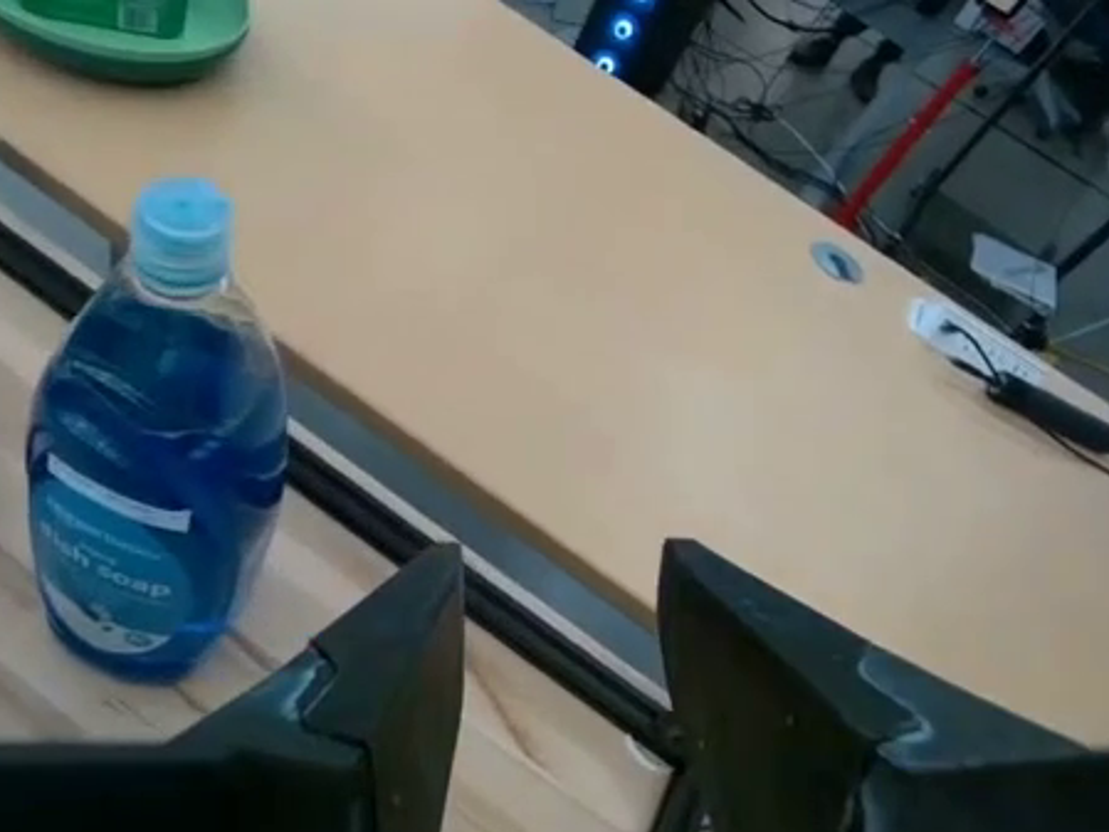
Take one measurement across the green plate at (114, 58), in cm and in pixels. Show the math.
Actual span ≈ 18.6 cm
Edges: (16, 41), (240, 41)
Apparent span = 240 - 16 = 224 px
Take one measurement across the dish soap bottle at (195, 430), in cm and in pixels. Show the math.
Actual span ≈ 9.4 cm
Edges: (30, 430), (285, 430)
Apparent span = 285 - 30 = 255 px
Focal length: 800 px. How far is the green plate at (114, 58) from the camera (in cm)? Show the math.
Distance from the camera = focal length × actual span / apparent span = 800 × 18.6 / 224 = 66.4 cm
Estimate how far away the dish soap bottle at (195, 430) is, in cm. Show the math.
Distance from the camera = focal length × actual span / apparent span = 800 × 9.4 / 255 = 29.5 cm
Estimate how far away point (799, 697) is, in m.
0.067
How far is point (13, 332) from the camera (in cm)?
51.8
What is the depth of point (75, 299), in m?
0.539
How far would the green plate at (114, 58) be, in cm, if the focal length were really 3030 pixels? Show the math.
Distance from the camera = focal length × actual span / apparent span = 3030 × 18.6 / 224 = 251.6 cm
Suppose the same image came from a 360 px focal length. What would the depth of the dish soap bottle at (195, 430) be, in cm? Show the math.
Distance from the camera = focal length × actual span / apparent span = 360 × 9.4 / 255 = 13.3 cm
